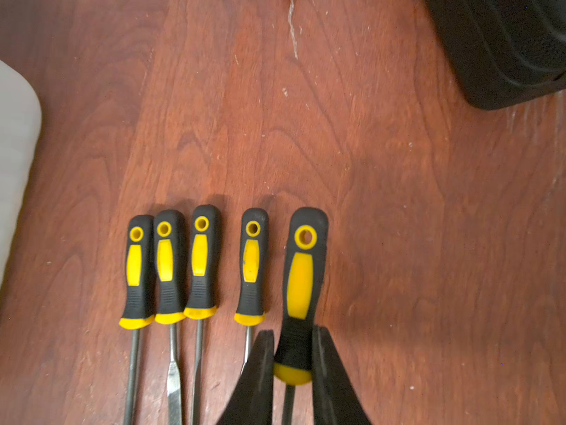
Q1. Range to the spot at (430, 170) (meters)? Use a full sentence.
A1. The estimated depth of the spot at (430, 170) from the camera is 0.144 meters.

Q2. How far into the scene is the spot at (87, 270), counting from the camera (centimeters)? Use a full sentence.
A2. Relative to the camera, the spot at (87, 270) sits at a depth of 16.2 centimeters.

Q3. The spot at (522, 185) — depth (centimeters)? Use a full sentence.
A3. The camera is separated from the spot at (522, 185) by 13.6 centimeters.

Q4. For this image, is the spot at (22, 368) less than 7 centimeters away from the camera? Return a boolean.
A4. false

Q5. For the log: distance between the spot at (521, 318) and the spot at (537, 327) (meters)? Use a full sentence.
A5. Taking depth into account, the spot at (521, 318) and the spot at (537, 327) are 0.009 meters apart.

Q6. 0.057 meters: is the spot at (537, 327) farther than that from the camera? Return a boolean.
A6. true

